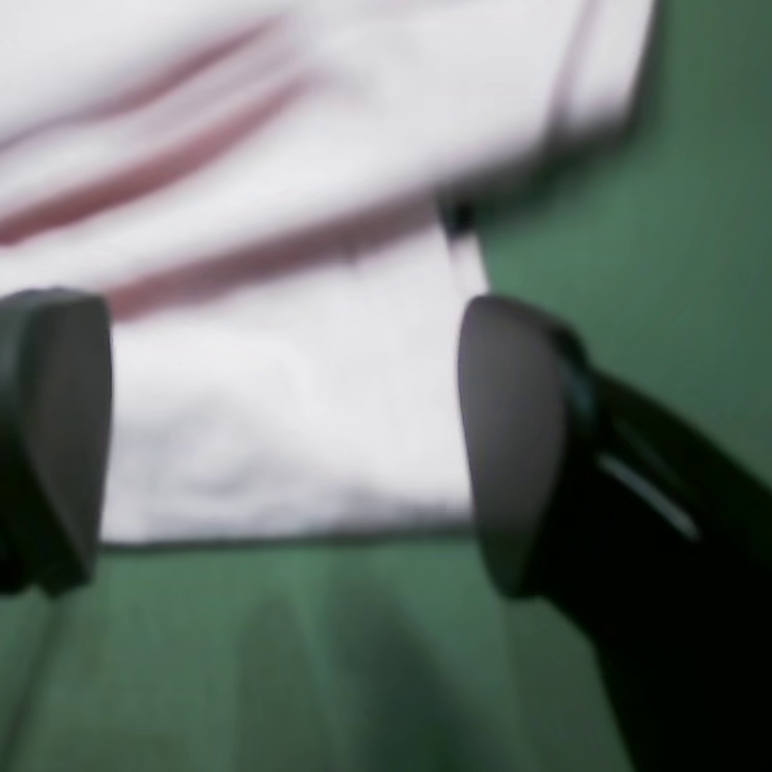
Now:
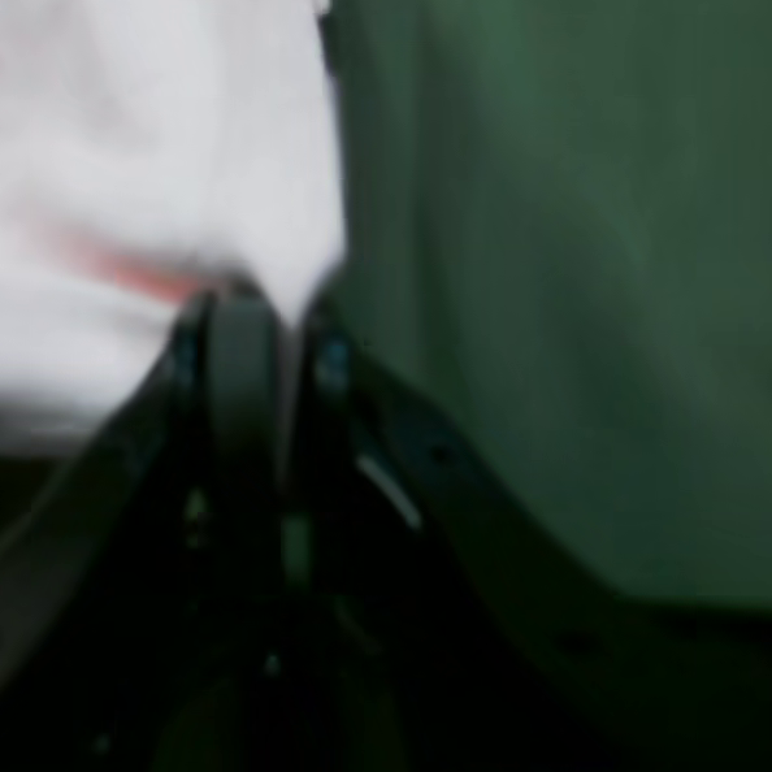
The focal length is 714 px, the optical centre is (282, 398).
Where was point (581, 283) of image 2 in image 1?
out of view
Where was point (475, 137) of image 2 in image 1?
out of view
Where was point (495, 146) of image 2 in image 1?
out of view
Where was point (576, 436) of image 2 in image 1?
out of view
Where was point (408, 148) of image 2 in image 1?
out of view
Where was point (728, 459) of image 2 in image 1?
out of view
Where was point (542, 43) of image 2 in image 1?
out of view
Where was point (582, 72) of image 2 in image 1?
out of view
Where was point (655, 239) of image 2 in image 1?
out of view
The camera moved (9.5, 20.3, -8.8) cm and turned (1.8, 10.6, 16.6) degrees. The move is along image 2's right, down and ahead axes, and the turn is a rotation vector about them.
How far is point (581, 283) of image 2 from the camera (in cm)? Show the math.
In image 1: out of view, so can't triangulate
Depth: about 20.1 cm
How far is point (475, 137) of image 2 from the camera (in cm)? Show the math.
In image 1: out of view, so can't triangulate
Depth: about 21.4 cm
